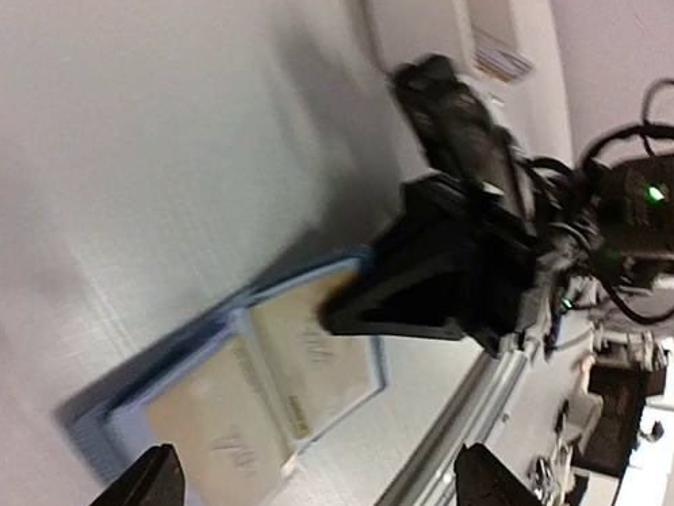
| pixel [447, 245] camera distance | 208 mm |
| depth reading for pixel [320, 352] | 235 mm |
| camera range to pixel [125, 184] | 158 mm |
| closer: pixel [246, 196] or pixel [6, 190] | pixel [6, 190] |
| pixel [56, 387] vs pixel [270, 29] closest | pixel [56, 387] |
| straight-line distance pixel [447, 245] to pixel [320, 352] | 85 mm |
